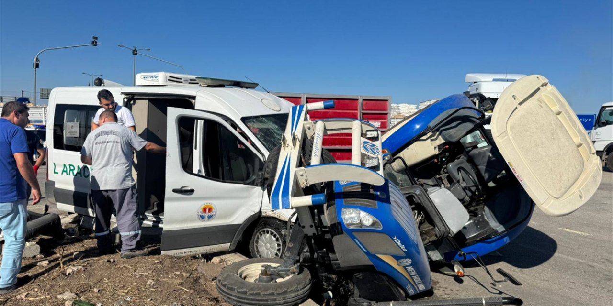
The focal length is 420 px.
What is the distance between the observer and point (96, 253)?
17.0ft

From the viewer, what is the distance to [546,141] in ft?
14.7

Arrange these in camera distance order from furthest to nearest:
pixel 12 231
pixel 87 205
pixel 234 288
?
pixel 87 205 > pixel 12 231 > pixel 234 288

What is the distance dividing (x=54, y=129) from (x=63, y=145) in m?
0.30

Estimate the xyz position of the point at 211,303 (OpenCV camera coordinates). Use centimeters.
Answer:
(-82, 131, 369)

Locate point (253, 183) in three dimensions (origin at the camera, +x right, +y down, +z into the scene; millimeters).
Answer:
(-628, 361, 5039)

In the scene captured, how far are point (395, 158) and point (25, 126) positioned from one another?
4368mm

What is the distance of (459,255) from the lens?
5.09 meters

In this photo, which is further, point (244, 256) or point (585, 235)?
point (585, 235)

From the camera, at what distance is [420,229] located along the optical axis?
188 inches

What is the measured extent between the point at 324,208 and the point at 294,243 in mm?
466

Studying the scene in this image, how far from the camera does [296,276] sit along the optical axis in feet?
10.9

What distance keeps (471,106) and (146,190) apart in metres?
4.72

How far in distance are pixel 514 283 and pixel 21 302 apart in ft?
15.2

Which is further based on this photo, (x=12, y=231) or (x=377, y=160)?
(x=12, y=231)

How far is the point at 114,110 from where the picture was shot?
5.77 m

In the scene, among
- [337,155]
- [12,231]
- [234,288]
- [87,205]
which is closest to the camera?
[234,288]

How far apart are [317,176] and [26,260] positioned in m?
3.89

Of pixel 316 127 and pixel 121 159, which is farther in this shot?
pixel 121 159

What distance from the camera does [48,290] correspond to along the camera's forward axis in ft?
12.8

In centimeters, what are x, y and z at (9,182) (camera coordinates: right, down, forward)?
(-286, 29, 409)

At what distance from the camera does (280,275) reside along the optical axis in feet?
11.2

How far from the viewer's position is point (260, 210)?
16.3 feet
